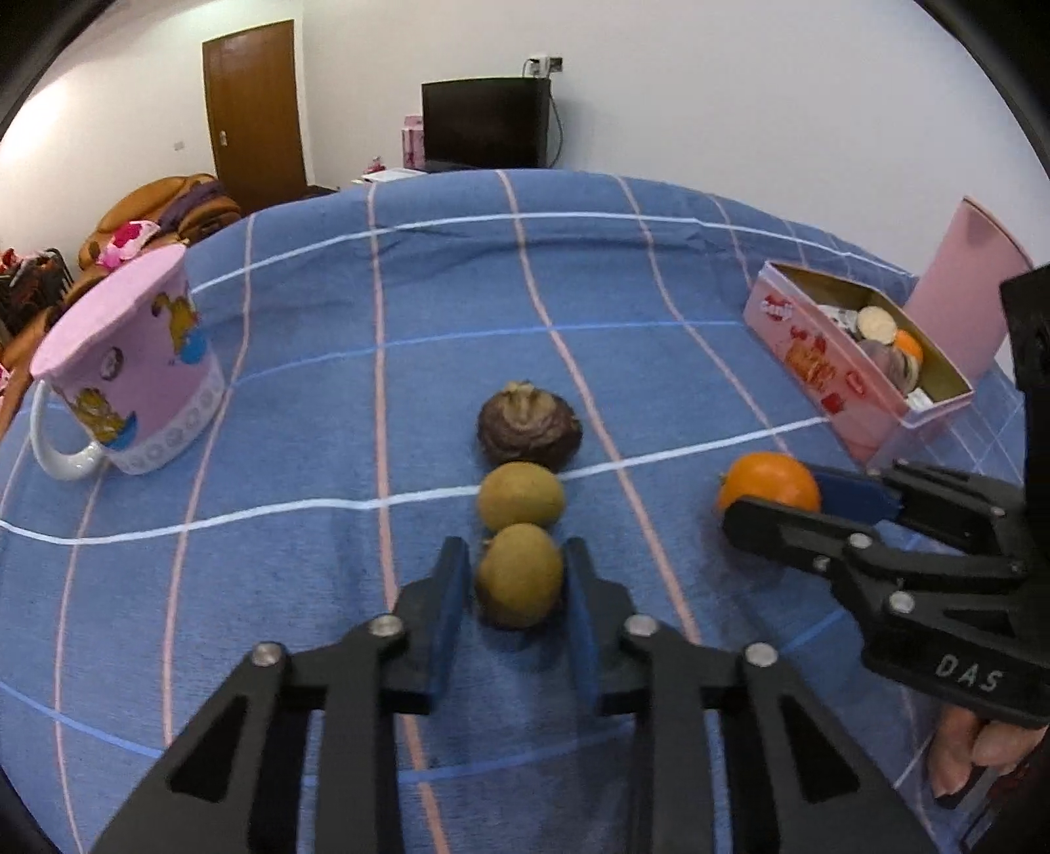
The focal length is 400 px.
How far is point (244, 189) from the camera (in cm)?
254.5
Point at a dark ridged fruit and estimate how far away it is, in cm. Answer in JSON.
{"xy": [529, 424], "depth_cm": 13.7}
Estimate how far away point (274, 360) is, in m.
0.186
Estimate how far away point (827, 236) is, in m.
0.286
